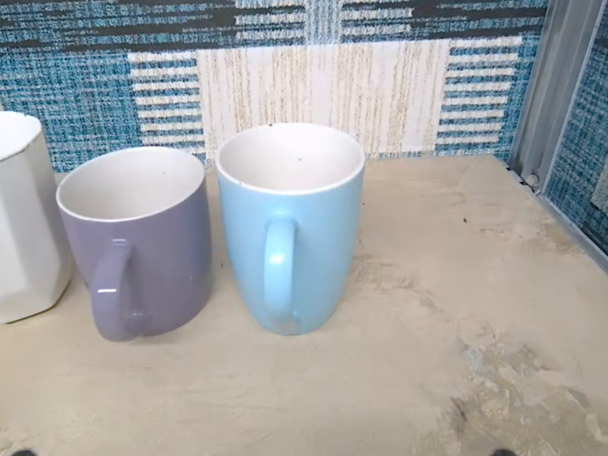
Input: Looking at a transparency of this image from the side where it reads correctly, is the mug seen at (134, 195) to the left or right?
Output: left
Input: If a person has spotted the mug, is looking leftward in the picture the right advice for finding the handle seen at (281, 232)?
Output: no
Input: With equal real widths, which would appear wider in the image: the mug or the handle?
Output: the handle
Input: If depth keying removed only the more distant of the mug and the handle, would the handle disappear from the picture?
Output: no
